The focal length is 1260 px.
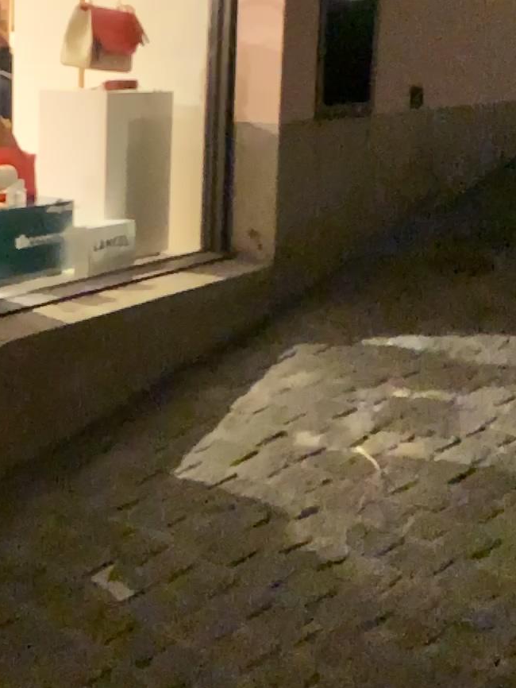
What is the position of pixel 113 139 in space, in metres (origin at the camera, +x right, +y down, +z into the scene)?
(-0.43, -0.60, 3.65)

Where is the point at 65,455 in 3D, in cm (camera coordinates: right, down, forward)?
(-44, 25, 286)

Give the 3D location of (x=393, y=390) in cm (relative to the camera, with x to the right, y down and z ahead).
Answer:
(34, 11, 321)

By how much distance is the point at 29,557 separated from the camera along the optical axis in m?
2.43

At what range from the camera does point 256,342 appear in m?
3.57

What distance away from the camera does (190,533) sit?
253 cm

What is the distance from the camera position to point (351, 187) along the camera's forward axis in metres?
4.21

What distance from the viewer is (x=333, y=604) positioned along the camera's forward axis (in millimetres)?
2283

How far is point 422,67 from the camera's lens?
15.0ft

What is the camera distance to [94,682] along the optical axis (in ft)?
6.76

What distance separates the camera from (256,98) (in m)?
3.68

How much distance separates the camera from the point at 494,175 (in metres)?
5.03
